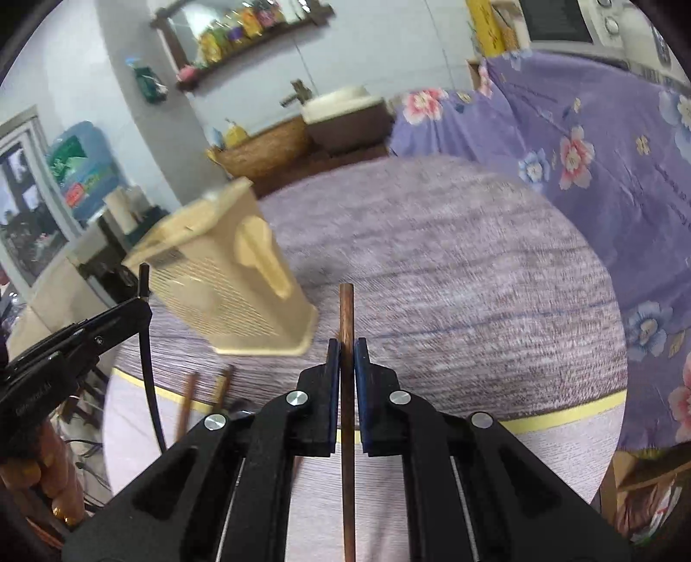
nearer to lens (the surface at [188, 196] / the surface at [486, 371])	the surface at [486, 371]
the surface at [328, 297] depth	29.4 centimeters
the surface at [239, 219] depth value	17.6 centimeters
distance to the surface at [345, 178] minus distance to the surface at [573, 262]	33.7 centimeters
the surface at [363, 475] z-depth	14.8 centimeters
